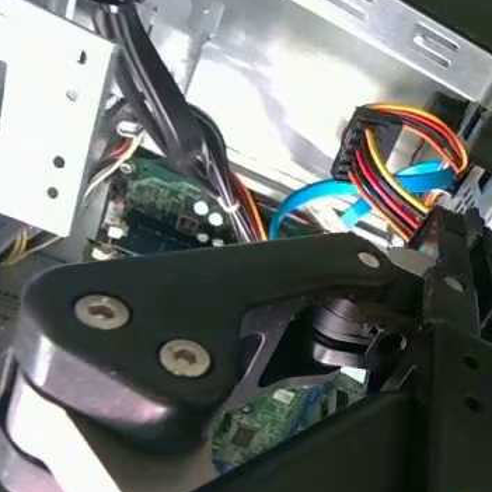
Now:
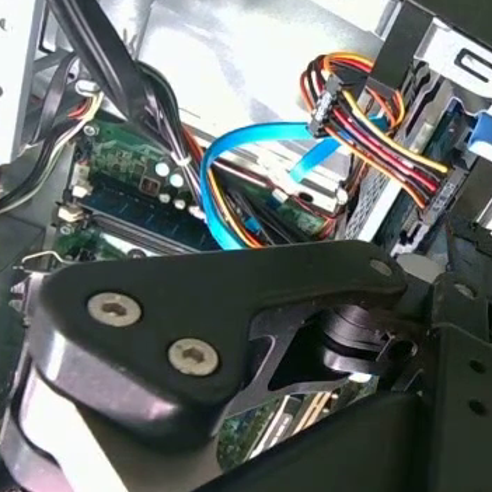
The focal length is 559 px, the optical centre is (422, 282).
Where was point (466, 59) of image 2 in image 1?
out of view
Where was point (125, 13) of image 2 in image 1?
[175, 54]
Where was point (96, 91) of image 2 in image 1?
[137, 132]
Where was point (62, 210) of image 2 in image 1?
[96, 250]
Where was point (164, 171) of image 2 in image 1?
[203, 210]
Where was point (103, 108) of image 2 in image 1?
[141, 145]
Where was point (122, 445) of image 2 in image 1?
on the gripper
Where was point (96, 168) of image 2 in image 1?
[130, 206]
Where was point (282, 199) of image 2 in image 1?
hidden
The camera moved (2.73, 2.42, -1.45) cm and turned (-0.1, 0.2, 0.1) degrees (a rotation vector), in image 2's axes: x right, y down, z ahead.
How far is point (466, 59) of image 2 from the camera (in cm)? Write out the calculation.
Match in image 1: out of view, so can't triangulate
Estimated depth ~ 15.8 cm
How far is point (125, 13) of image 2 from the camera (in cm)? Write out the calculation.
Match in image 1: (175, 54)
Lens distortion: small
Without the rotation = (175, 54) rotated by (0.1, -0.2, -0.1) degrees = (172, 53)
Disparity in x = 172 - 125 = 47 px
Pixels from centre = 172 - 422 = -250 px
Depth = (focal length * move right - pixels from centre * move ahead) / disparity = (559 * 2.73 - (-250) * (-1.45)) / 47 = (1526.07 - 362.5) / 47 = 1163.57 / 47 = 24.8 cm
